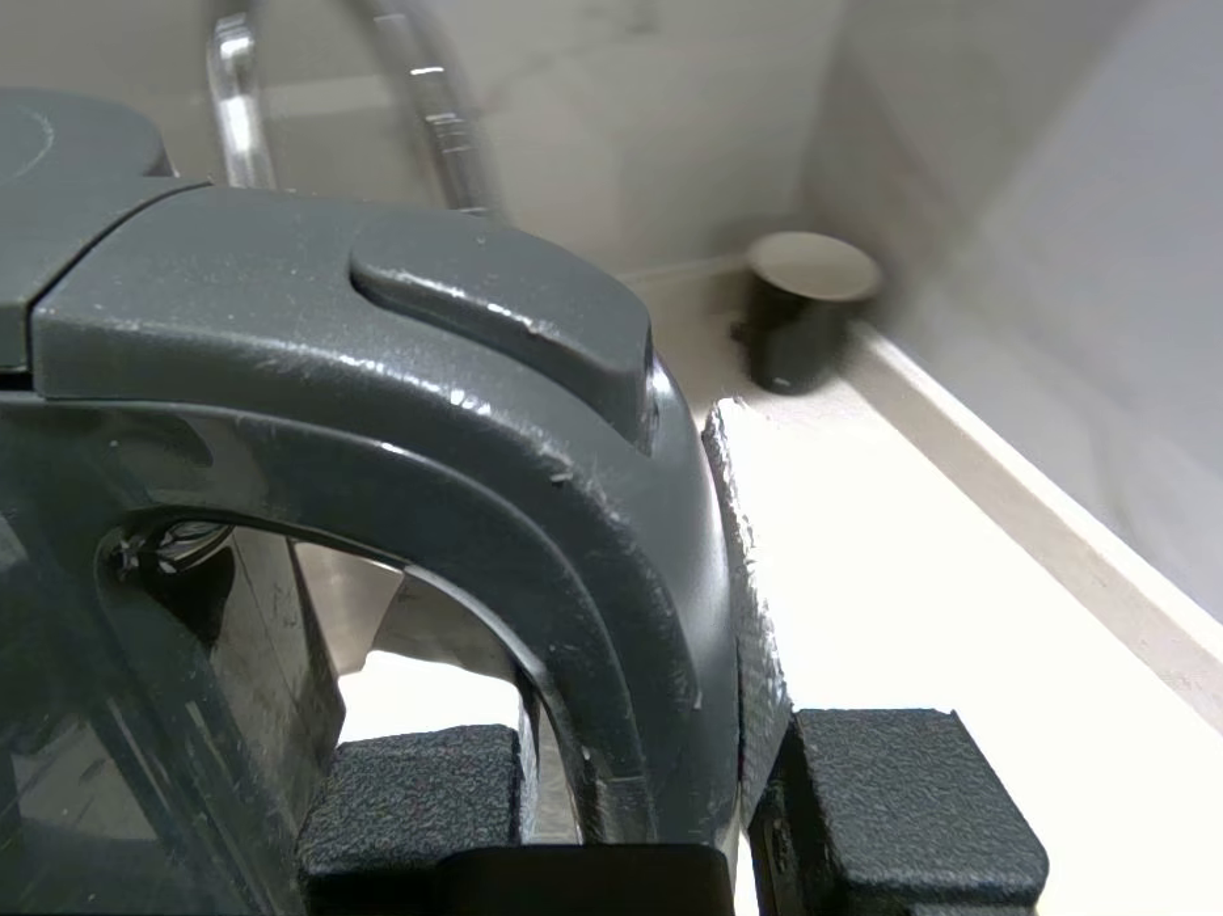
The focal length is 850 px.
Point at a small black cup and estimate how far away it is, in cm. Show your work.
Location: (812, 270)
Edge pixels: (757, 383), (829, 237)
Apparent size = sqrt((829 - 757)**2 + (383 - 237)**2) = 163 px
Actual size ~ 12.1 cm
Depth = focal length * actual size / apparent size = 850 * 12.1 / 163 = 63.1 cm
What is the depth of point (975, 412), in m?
0.586
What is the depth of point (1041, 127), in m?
0.493
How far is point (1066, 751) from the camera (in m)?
0.456
